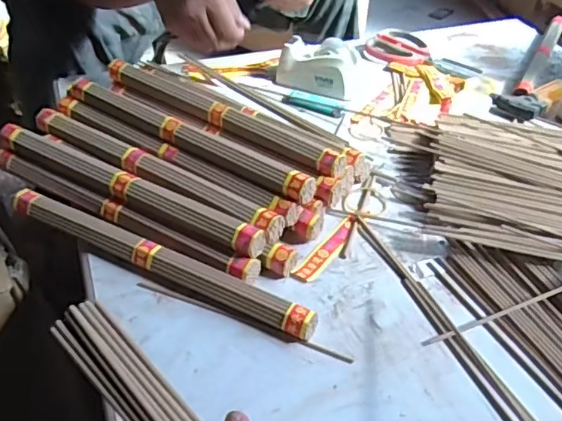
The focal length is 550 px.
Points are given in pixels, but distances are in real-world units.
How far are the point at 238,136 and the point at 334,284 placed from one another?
20.1 centimetres

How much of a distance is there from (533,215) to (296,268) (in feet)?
0.81

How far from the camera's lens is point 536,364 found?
17.26 inches

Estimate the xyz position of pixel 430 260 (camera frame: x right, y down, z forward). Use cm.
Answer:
(14.4, 4.8, 52.4)

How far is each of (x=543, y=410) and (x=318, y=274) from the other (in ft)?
0.71

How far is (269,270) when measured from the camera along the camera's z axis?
0.50m

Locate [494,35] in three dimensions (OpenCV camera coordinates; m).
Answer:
(0.364, -0.298, 0.919)

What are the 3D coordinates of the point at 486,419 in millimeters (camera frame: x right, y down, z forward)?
(153, 157, 403)

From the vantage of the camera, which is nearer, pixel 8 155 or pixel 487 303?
pixel 487 303

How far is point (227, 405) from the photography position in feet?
1.36

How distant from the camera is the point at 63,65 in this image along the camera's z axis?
81.5cm

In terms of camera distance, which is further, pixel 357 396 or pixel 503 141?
pixel 503 141

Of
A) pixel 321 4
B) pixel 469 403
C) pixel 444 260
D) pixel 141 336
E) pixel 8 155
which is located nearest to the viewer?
pixel 469 403

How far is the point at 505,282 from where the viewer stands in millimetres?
500

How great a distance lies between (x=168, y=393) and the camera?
0.30 meters

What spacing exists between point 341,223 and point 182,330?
0.637 ft

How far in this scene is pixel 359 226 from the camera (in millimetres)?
556

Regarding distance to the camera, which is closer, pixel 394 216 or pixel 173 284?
pixel 173 284

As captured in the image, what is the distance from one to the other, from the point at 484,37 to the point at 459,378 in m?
0.68

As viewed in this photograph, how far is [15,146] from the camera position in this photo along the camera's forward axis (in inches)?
23.28

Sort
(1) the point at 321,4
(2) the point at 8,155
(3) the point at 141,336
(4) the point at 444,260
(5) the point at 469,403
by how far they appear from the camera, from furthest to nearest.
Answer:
1. (1) the point at 321,4
2. (2) the point at 8,155
3. (4) the point at 444,260
4. (3) the point at 141,336
5. (5) the point at 469,403

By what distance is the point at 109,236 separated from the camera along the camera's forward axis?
1.684 feet

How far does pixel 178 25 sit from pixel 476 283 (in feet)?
1.48
